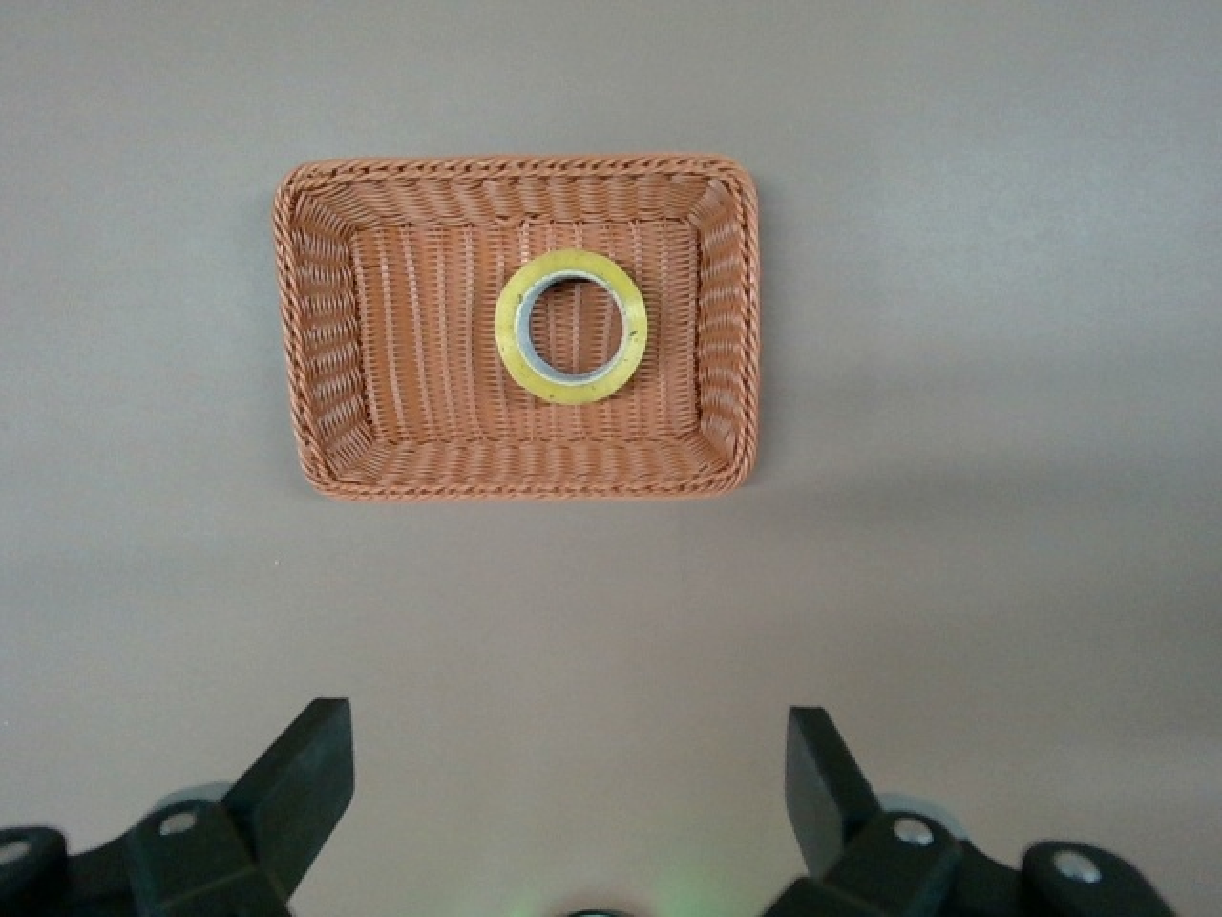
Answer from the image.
**Smaller in real life: the basket located at column 396, row 249 or the tape located at column 558, row 386?
(A) the tape
(B) the basket**
(A) the tape

**Could you work out how the basket located at column 396, row 249 must move to reach the tape located at column 558, row 386, in terms of the camera's left/right, up/down and forward/back?
(A) left: 13.0 cm, up: 11.2 cm, back: 3.1 cm
(B) left: 13.0 cm, down: 11.2 cm, back: 3.1 cm
(C) right: 13.0 cm, down: 11.2 cm, back: 3.1 cm
(D) right: 13.0 cm, up: 11.2 cm, back: 3.1 cm**
(C) right: 13.0 cm, down: 11.2 cm, back: 3.1 cm

